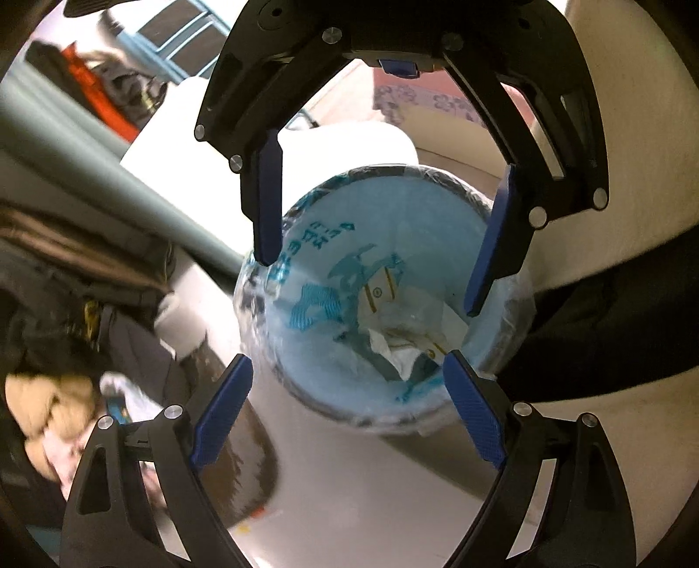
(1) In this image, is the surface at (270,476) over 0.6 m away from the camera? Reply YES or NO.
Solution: NO
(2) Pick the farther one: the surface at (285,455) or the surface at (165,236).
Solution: It's the surface at (165,236).
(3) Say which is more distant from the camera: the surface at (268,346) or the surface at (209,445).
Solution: The surface at (268,346) is the farther one.
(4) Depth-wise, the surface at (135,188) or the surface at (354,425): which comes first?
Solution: That's the surface at (354,425).
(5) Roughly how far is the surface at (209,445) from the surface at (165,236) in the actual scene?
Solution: About 0.495 m apart.
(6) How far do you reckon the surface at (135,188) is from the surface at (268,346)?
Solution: Estimated: 0.358 m.
